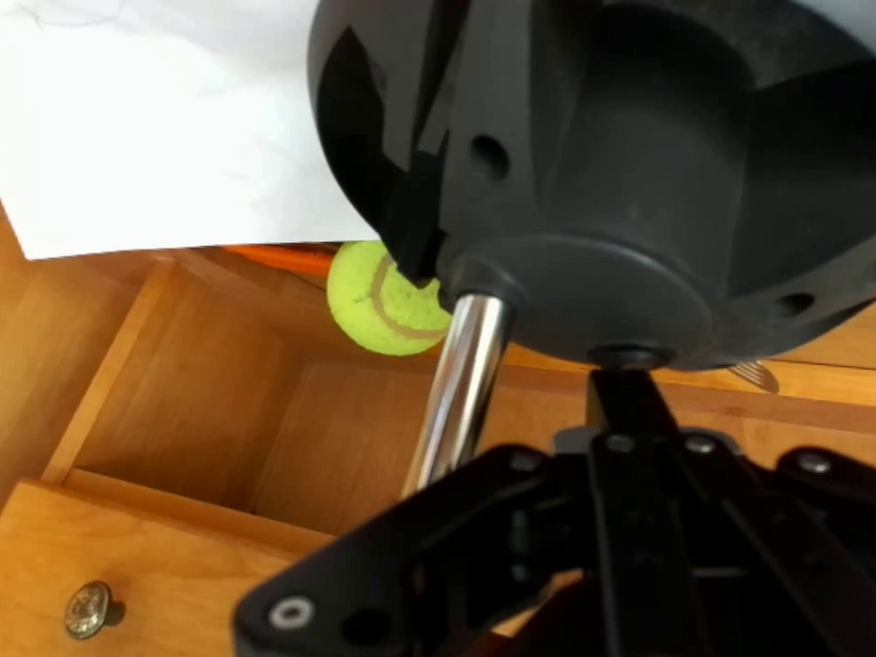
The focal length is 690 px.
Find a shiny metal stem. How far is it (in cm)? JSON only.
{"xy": [475, 341], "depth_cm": 15.7}
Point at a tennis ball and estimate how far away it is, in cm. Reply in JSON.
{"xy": [388, 313], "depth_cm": 29.8}
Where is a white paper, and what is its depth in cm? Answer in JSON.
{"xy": [133, 101], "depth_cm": 27.6}
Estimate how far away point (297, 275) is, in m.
0.423
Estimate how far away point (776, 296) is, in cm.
14.7
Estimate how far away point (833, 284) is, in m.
0.147
